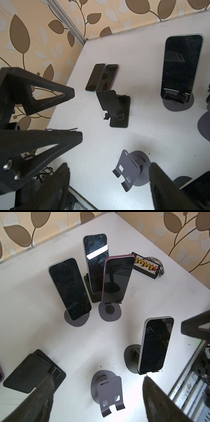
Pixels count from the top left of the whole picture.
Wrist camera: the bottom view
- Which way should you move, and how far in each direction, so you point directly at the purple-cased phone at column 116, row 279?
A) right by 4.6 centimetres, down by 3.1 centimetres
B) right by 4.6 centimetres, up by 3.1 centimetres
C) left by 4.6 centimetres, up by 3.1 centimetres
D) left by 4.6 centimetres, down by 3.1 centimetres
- B
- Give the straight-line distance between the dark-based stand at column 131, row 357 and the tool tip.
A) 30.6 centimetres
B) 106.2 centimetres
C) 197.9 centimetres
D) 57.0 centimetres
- A
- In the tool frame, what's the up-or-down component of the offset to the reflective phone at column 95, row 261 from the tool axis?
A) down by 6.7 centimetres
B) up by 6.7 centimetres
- B
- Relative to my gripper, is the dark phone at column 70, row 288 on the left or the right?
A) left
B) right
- A
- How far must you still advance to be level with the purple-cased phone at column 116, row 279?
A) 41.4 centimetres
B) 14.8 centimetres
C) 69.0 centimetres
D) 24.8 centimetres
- D
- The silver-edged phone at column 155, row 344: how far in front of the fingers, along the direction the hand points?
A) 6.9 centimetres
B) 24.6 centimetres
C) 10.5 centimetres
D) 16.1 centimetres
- D
